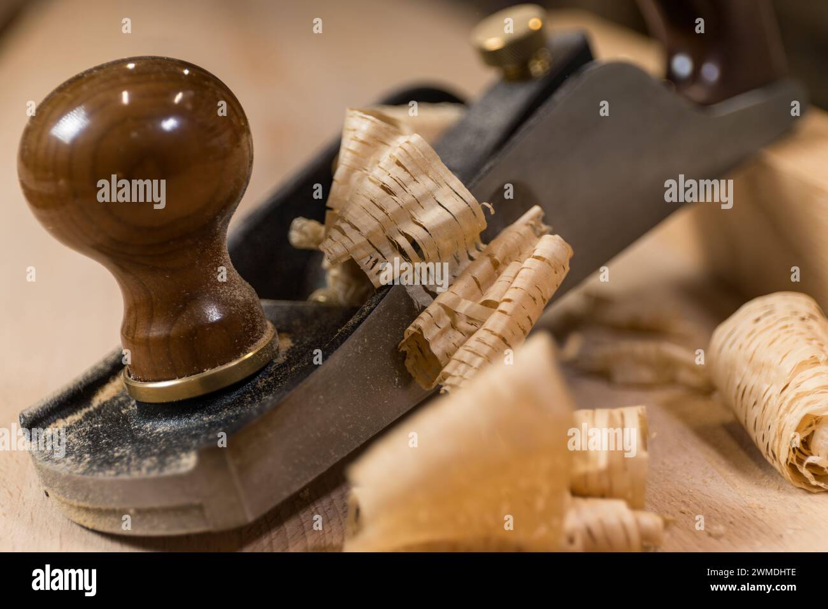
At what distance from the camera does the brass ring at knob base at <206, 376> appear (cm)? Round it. 26 cm
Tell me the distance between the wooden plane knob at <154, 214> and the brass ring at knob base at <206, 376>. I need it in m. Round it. 0.04 m
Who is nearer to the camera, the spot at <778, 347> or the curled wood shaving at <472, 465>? the curled wood shaving at <472, 465>
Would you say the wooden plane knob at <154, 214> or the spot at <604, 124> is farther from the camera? the spot at <604, 124>
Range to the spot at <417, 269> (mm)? 271 mm
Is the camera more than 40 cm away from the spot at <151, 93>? no
